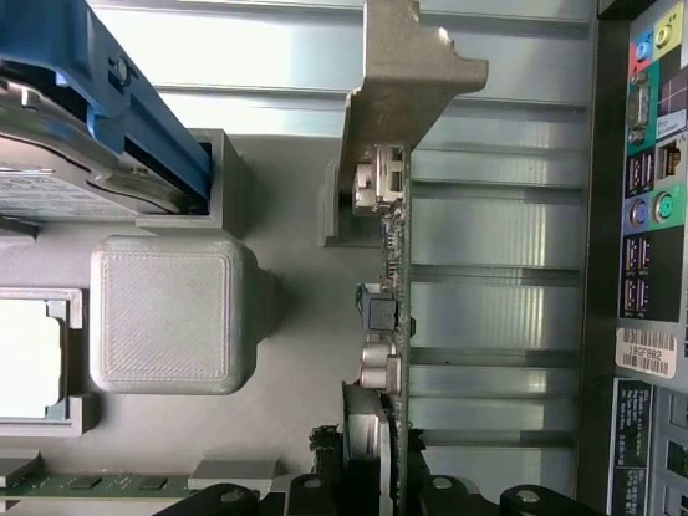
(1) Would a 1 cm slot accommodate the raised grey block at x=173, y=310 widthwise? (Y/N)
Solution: N.
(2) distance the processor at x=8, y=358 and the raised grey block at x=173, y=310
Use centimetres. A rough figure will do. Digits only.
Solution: 17
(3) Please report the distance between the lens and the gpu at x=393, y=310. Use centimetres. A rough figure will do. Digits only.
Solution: 13
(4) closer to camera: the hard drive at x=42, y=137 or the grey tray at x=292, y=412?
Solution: hard drive
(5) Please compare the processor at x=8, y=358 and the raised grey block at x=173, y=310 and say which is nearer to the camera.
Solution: raised grey block
